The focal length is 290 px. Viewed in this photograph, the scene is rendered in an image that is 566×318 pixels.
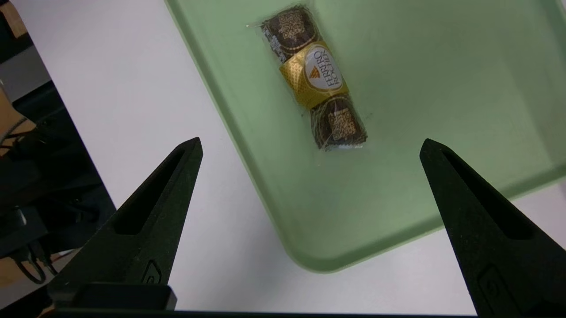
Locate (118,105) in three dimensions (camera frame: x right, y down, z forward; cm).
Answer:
(-16.0, -5.3, 27.3)

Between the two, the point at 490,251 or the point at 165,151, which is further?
the point at 165,151

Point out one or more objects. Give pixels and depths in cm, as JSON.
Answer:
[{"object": "Ferrero Rocher pack", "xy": [313, 75], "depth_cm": 21.3}]

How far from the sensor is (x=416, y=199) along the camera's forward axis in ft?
0.81

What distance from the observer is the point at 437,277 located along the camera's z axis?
251 millimetres

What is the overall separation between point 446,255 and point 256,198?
0.574 feet

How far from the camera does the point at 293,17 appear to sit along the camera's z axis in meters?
0.22

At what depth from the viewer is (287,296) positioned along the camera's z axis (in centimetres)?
26.9

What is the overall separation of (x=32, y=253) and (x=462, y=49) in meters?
0.54

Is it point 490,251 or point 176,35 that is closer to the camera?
point 490,251

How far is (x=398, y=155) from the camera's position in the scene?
0.24m

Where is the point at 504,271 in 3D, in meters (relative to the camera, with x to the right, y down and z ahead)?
(0.054, 0.027, 0.070)

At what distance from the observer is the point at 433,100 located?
238 millimetres

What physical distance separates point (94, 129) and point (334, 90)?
0.23 metres

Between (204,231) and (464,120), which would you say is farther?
(204,231)

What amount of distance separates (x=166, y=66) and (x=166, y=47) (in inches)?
0.71

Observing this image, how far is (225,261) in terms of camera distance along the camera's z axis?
0.898 feet

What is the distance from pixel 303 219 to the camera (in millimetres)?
261
